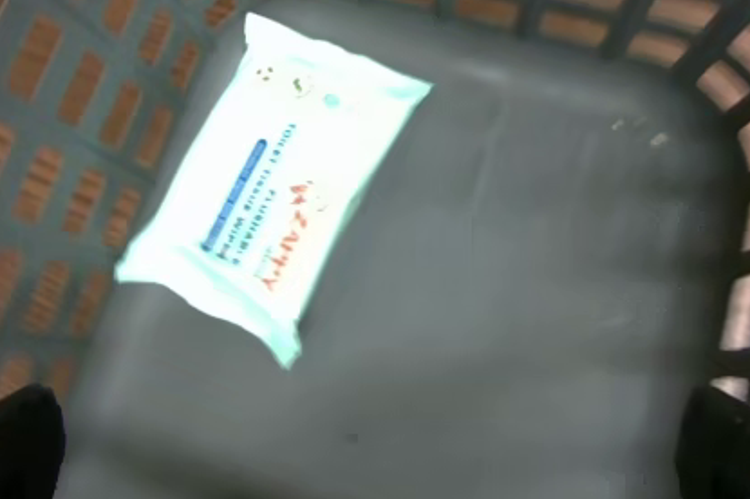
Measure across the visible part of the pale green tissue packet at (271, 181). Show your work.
Physical size ≈ 12.8 cm
Opposite edges: (206, 313), (339, 47)
Size in pixels = √((339 − 206)² + (313 − 47)²) = 297 px
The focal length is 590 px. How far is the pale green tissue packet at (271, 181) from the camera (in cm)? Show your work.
Distance from the camera = focal length × physical size / size in pixels = 590 × 12.8 / 297 = 25.4 cm
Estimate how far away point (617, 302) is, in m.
0.23
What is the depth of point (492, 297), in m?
0.24
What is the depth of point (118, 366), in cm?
24.8
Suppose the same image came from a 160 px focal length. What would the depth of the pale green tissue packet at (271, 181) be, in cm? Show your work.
Distance from the camera = focal length × physical size / size in pixels = 160 × 12.8 / 297 = 6.9 cm
